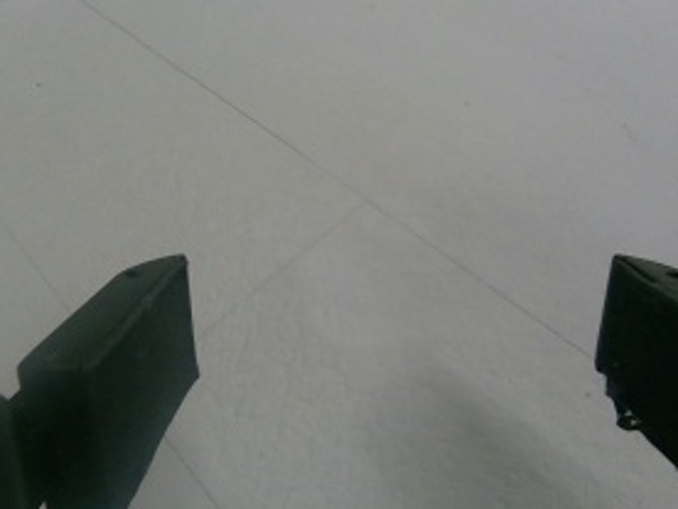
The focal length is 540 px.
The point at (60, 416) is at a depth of 2.6 inches.
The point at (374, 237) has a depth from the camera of 6.8 inches.
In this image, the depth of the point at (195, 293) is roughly 6.5 inches.
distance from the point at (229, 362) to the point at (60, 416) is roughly 3.4 inches
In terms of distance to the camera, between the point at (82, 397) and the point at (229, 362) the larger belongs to the point at (229, 362).
